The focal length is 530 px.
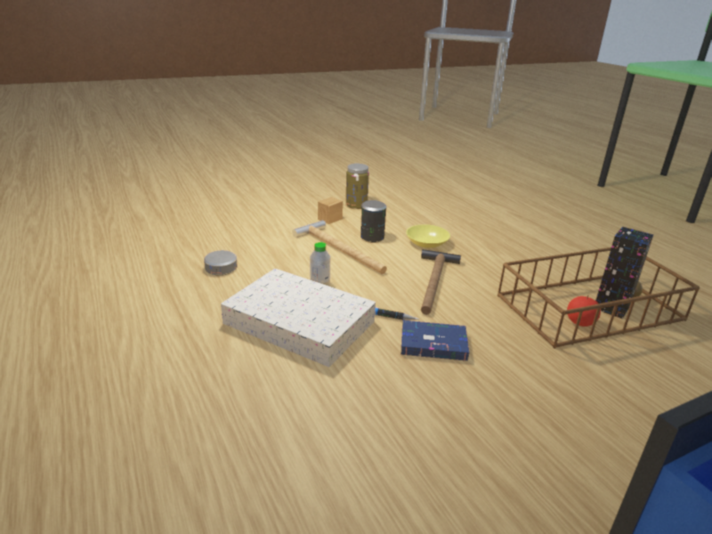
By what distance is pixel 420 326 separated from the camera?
1166 mm

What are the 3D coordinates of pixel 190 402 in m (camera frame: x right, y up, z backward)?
(-0.304, -0.248, -0.966)

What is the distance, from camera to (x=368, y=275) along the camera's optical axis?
140.5 cm

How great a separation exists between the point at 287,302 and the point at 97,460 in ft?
1.58

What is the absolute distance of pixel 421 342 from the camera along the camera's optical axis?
3.656 feet

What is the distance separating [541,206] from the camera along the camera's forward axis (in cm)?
189.4

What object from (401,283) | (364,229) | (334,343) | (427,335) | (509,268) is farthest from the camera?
(364,229)

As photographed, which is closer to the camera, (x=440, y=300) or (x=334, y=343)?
(x=334, y=343)

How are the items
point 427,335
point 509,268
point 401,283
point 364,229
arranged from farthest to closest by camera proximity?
point 364,229
point 401,283
point 509,268
point 427,335

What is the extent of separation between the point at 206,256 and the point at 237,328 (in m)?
0.31

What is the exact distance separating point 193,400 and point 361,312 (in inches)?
15.21

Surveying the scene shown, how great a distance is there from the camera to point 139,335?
1.14m

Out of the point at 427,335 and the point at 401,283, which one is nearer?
the point at 427,335

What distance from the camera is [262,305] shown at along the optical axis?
1.16 m

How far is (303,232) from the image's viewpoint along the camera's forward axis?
5.230 feet

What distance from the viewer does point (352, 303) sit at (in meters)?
1.18

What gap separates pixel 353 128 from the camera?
9.126ft

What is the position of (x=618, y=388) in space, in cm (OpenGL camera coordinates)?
(51.7, -24.0, -104.2)

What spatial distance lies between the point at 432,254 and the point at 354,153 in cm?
104.7

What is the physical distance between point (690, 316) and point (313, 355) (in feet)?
3.03

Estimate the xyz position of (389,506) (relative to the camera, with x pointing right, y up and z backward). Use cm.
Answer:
(5.0, -35.8, -78.9)

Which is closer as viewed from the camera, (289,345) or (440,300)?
(289,345)

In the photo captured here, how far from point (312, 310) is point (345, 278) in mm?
255
